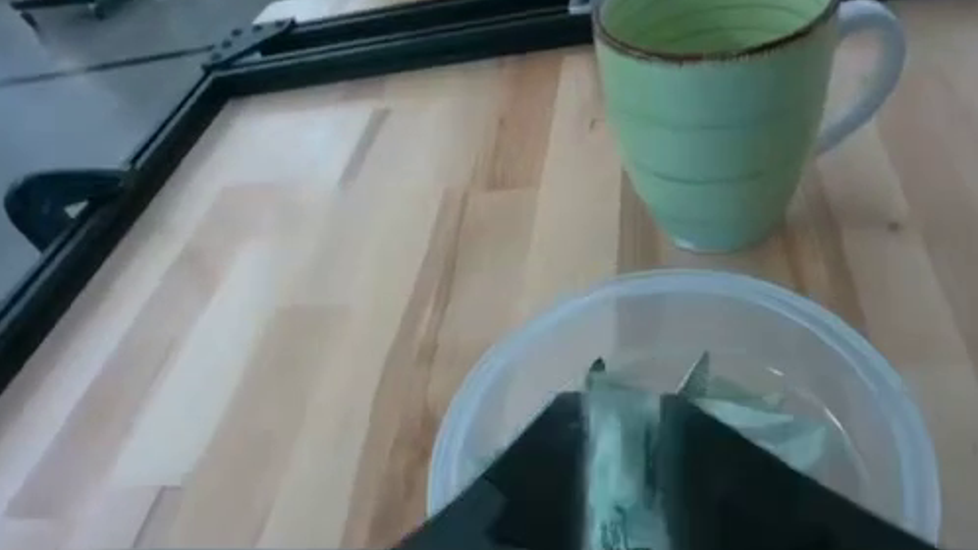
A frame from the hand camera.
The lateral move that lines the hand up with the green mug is 54 mm right.
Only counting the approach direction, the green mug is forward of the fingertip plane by 188 mm.
